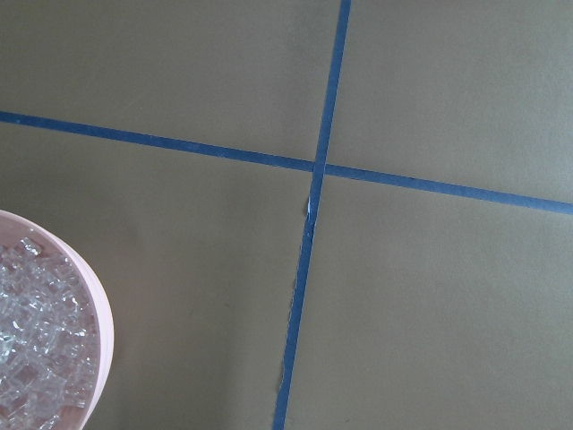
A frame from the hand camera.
1. The spot at <383, 313> is how far from the camera? Answer in centimeters.
38.1 cm
2. Can you tell if the spot at <516, 399> is more than 90 cm away from the camera?
no
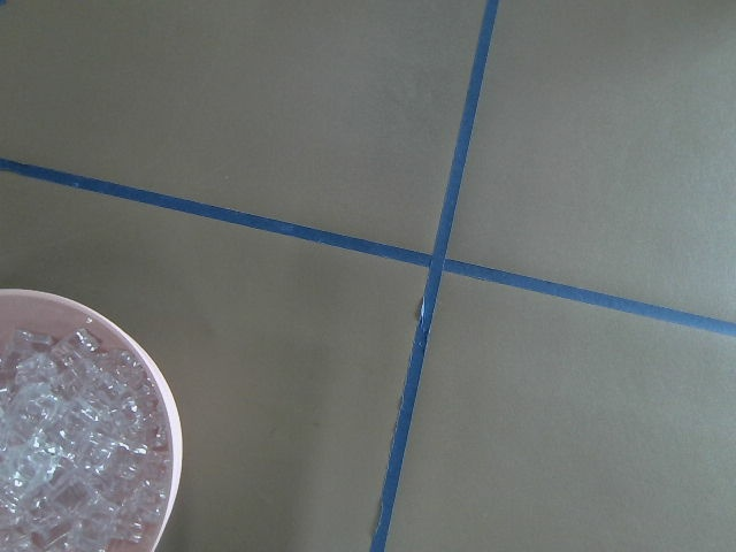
3. The spot at <227, 412> is how far from the camera? Answer in centimeters.
39.5 cm
4. Can you tell if the spot at <588, 426> is more than 76 cm away from the camera?
no
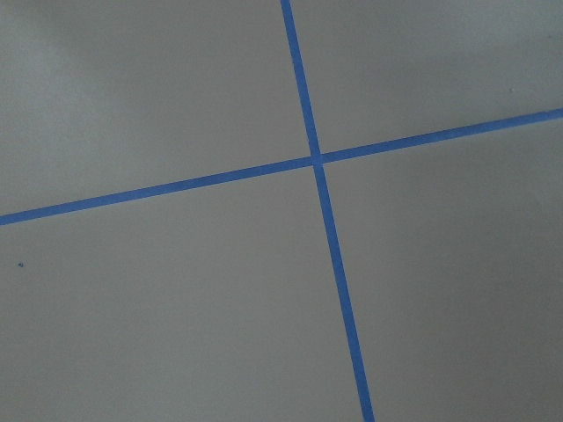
5. The spot at <265, 266> is how far from the camera? Answer in centimeters.
40.8 cm
6. Can you tell if the spot at <325, 333> is more than 90 cm away from the camera?
no
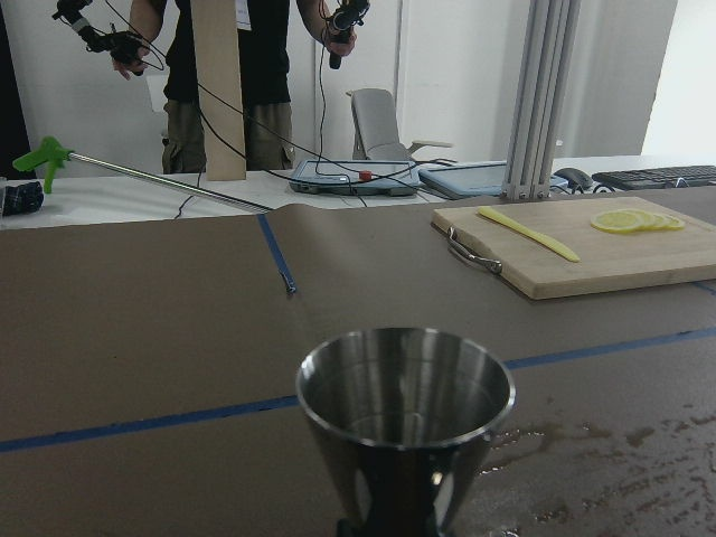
7. The spot at <283, 344> is how far from the camera? Answer in centimeters.
40.8 cm
8. Can you tell if the spot at <389, 123> is more than 400 cm away from the camera?
no
